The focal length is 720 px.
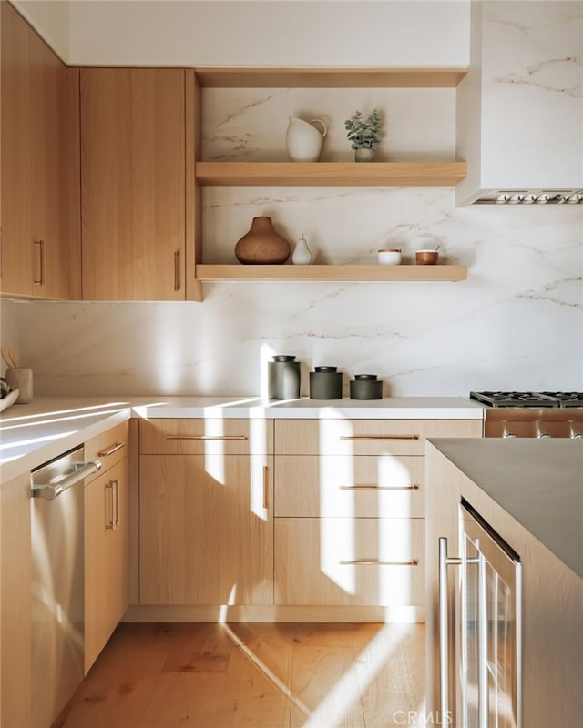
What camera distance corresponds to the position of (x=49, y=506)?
1.96 m

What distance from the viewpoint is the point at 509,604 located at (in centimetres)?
105

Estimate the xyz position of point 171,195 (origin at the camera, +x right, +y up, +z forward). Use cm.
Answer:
(-52, 73, 308)

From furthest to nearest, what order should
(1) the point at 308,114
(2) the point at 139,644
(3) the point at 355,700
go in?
1. (1) the point at 308,114
2. (2) the point at 139,644
3. (3) the point at 355,700

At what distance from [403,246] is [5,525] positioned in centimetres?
231

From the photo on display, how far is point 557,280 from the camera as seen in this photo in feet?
11.1

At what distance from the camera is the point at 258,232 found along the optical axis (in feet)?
10.6

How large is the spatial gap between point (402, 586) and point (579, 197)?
6.10 ft

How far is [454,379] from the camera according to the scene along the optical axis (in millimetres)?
3424

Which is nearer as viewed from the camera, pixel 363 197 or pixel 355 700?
pixel 355 700

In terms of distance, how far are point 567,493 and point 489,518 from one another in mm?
122

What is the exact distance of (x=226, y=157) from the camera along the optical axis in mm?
3383

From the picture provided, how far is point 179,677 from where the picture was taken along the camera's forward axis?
252 cm

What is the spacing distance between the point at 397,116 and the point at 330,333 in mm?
1070

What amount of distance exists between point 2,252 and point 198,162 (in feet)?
3.49

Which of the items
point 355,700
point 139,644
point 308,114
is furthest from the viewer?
point 308,114

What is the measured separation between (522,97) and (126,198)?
171 cm

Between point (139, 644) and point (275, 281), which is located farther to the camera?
point (275, 281)

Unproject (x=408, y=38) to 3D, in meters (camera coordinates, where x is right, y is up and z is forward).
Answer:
(0.50, 1.38, 3.04)

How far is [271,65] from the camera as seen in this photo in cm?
306

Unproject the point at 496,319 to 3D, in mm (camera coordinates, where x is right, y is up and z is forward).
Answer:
(971, 210, 3406)

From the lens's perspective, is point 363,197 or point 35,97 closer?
point 35,97

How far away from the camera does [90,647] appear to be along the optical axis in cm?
233
